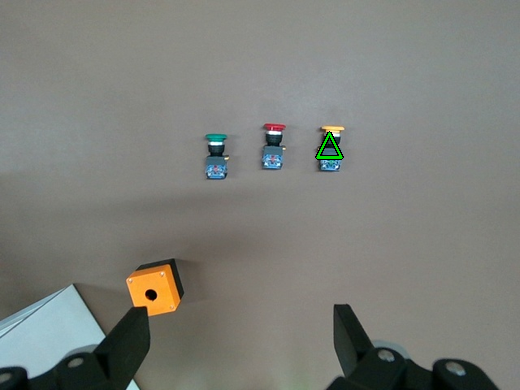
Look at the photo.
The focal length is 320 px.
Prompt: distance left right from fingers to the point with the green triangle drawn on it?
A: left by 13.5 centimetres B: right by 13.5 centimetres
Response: B

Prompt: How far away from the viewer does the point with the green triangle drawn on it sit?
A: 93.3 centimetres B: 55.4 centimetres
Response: B

